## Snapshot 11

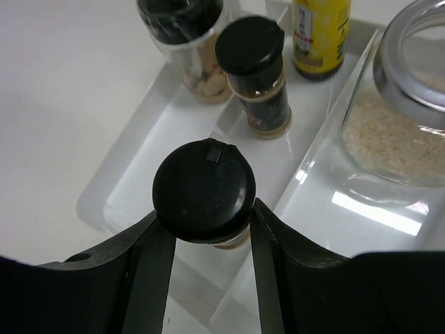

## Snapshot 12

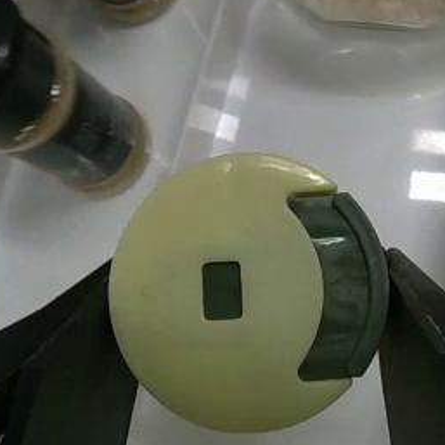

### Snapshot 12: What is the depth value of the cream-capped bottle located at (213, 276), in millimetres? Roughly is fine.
about 109mm

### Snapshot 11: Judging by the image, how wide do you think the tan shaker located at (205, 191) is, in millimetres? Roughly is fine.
about 40mm

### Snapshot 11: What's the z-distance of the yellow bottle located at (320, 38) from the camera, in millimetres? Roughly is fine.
about 200mm

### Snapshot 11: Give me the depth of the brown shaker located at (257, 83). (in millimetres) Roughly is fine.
about 169mm

